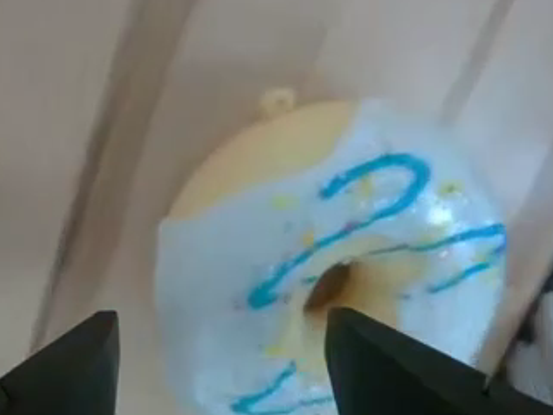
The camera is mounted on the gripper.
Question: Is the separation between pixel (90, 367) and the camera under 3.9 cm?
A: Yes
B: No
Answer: B

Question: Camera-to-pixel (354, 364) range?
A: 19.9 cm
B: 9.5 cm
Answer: B

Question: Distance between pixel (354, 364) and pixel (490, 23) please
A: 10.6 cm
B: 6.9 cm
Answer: A

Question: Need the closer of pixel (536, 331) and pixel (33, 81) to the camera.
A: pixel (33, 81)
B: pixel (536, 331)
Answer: A

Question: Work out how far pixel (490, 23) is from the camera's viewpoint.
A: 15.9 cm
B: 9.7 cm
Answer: A

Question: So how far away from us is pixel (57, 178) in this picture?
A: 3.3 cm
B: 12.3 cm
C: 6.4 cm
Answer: B

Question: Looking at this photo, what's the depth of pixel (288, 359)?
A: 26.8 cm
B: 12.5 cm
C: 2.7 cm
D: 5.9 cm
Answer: B

